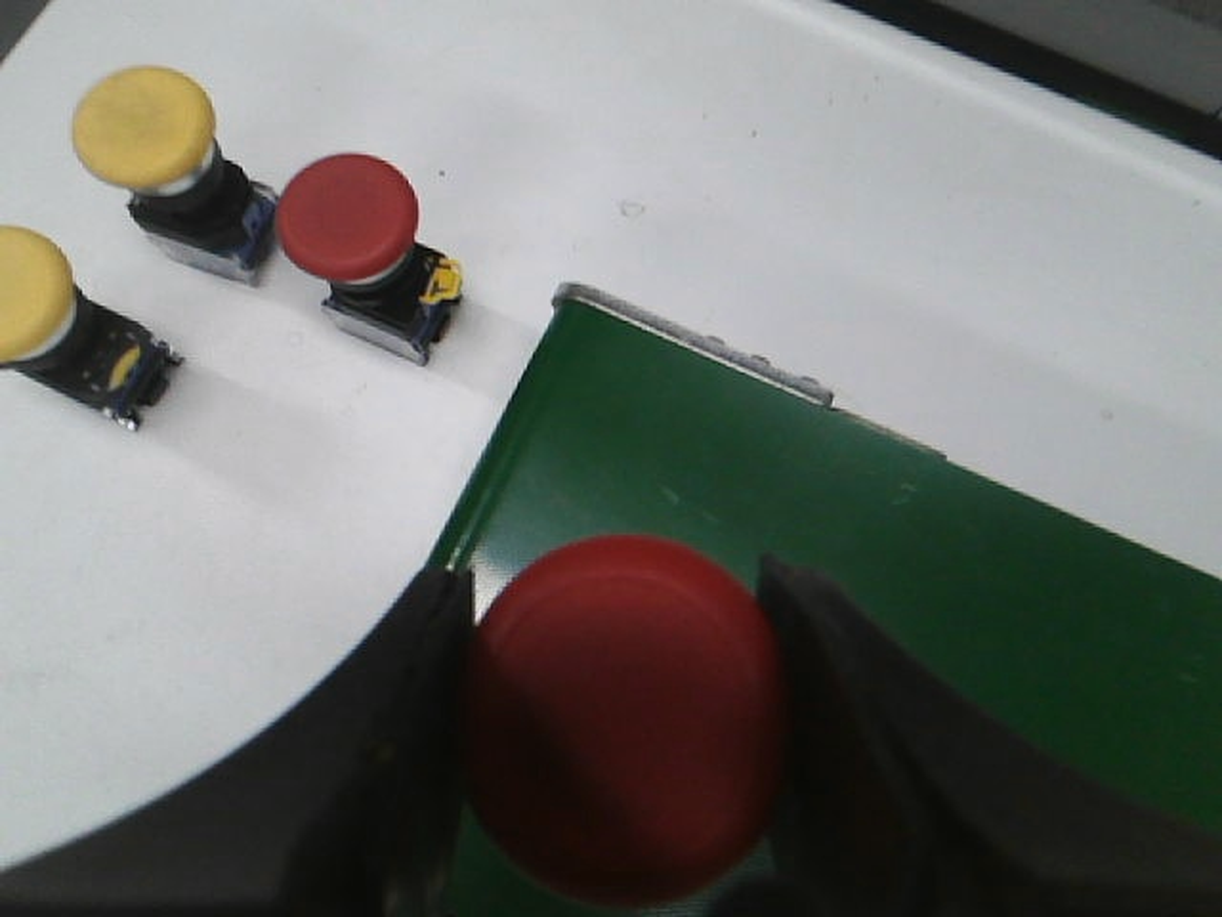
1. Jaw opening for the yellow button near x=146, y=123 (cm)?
3.7 cm wide.
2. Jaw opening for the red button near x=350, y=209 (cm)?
3.7 cm wide.
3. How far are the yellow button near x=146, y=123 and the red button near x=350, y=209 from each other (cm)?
About 6.2 cm, straight-line.
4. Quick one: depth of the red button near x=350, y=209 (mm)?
It's roughly 253 mm from the lens.
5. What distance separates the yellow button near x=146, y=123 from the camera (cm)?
The yellow button near x=146, y=123 sits about 25.8 cm away.
